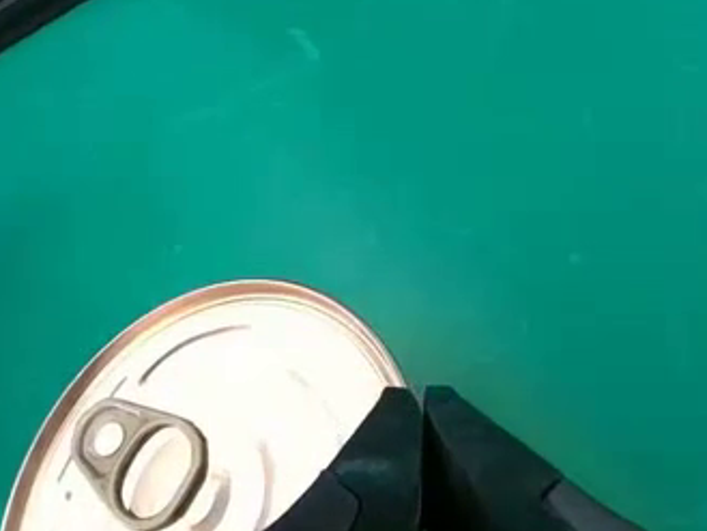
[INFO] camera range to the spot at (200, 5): 28.6 centimeters
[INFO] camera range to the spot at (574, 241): 15.9 centimeters
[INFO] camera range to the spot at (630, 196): 15.8 centimeters
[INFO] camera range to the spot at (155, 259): 21.9 centimeters
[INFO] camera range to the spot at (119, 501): 12.4 centimeters
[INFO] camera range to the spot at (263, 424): 12.5 centimeters
